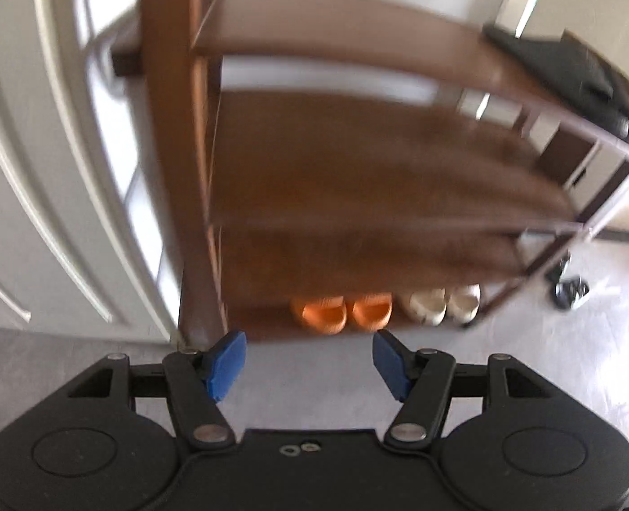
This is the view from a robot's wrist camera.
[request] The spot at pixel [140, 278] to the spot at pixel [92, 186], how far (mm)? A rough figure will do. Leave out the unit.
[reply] 179
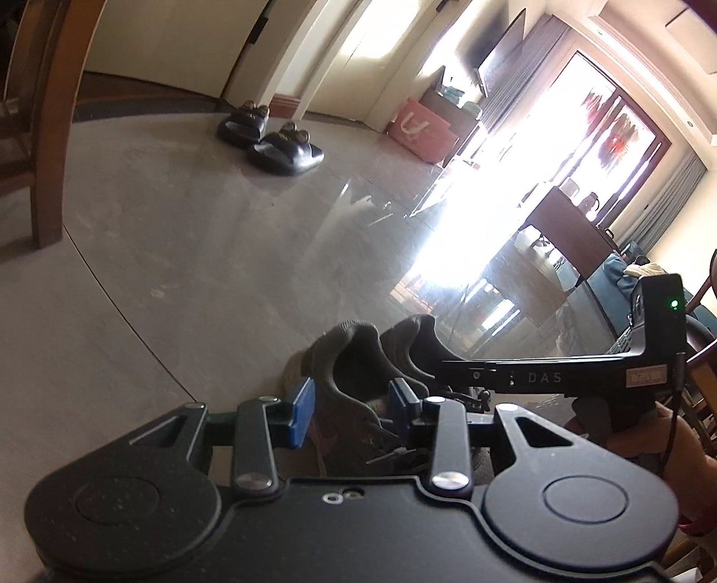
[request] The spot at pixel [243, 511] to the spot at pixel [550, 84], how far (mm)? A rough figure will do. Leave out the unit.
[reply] 3963
